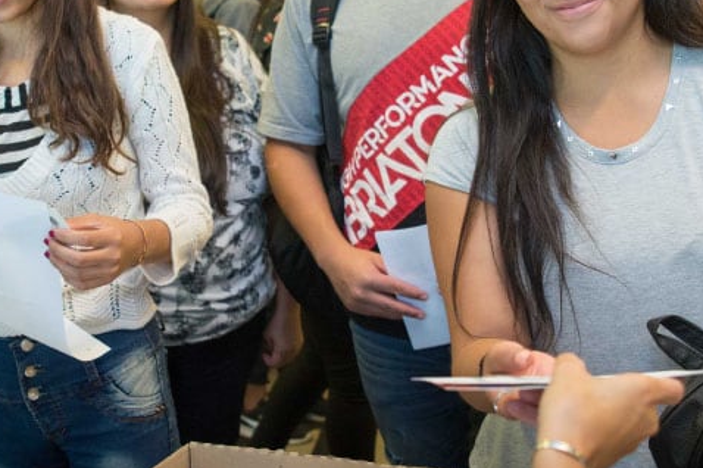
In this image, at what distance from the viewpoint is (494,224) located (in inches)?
49.5

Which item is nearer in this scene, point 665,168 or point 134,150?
point 665,168

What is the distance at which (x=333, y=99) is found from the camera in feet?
6.16

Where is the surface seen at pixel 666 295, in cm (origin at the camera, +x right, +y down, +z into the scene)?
(36, 7, 117)

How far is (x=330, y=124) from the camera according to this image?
1.90m

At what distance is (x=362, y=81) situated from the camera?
181cm

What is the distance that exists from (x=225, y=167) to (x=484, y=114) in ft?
3.04

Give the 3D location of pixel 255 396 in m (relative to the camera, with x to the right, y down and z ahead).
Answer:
(-0.30, 0.50, 3.22)

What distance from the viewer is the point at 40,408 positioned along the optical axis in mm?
1524

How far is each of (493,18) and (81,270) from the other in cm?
63

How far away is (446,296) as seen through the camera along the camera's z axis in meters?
1.33

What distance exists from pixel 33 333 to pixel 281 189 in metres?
0.69

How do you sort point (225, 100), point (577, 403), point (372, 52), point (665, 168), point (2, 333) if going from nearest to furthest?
1. point (577, 403)
2. point (665, 168)
3. point (2, 333)
4. point (372, 52)
5. point (225, 100)

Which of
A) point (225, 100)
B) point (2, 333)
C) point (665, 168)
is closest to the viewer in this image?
point (665, 168)

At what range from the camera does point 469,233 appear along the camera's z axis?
49.9 inches

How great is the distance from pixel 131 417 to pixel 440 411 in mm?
543

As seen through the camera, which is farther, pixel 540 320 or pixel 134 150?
pixel 134 150

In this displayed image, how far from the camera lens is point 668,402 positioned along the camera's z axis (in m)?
0.91

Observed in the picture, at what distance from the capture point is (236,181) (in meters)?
2.15

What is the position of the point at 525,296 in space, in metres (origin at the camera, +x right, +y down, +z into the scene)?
(0.21, 0.07, 1.24)

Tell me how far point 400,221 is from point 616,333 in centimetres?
64

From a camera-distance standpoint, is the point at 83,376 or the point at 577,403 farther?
the point at 83,376

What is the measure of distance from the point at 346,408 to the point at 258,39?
37.3 inches
